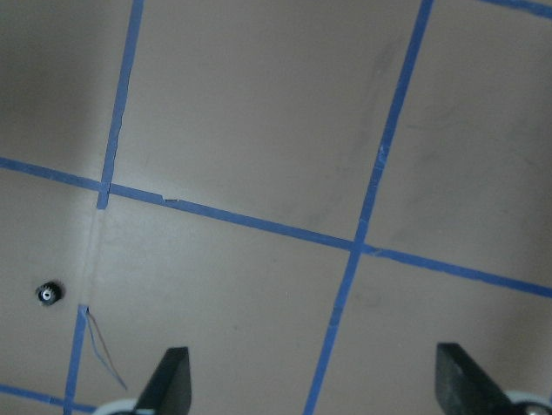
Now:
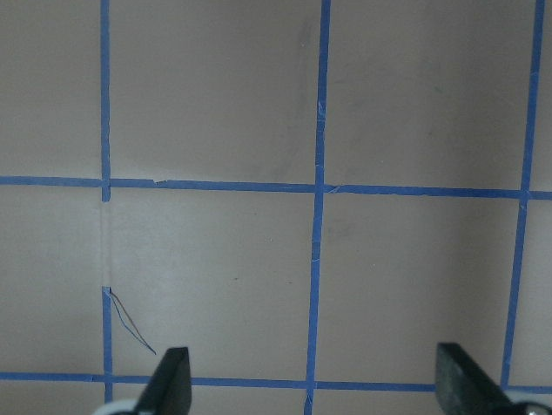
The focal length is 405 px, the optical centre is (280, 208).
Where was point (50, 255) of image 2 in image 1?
[24, 256]
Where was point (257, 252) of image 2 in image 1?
[267, 304]
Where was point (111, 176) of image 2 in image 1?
[113, 181]
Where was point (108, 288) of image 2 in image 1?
[85, 307]
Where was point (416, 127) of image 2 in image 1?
[490, 201]
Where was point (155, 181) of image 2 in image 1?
[164, 198]
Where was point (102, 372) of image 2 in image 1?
[62, 396]
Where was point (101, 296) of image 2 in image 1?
[76, 315]
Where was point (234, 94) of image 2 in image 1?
[281, 114]
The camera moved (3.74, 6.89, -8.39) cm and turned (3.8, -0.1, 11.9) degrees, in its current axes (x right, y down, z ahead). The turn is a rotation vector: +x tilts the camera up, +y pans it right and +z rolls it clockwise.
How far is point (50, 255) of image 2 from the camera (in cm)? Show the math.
In image 1: (24, 256)
Lens distortion: small
With the camera's turn undone = (24, 256) rotated by (-3.8, 0.1, -11.9) degrees = (40, 336)
Shift in y = 336 − 255 = 81 px
Pixels from centre = 336 − 208 = 128 px
Depth = (focal length × move down − pixels from centre × move ahead) ÷ shift = (405 × 6.89 − 128 × (-8.39)) ÷ 81 = (2790.45 − (-1073.92)) ÷ 81 = 3864.37 ÷ 81 = 47.7 cm
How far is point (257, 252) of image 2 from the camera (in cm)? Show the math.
In image 1: (267, 304)
Lens distortion: small
With the camera's turn undone = (267, 304) rotated by (-3.8, 0.1, -11.9) degrees = (291, 333)
Shift in y = 333 − 252 = 81 px
Pixels from centre = 333 − 208 = 125 px
Depth = (focal length × move down − pixels from centre × move ahead) ÷ shift = (405 × 6.89 − 125 × (-8.39)) ÷ 81 = (2790.45 − (-1048.75)) ÷ 81 = 3839.2 ÷ 81 = 47.4 cm
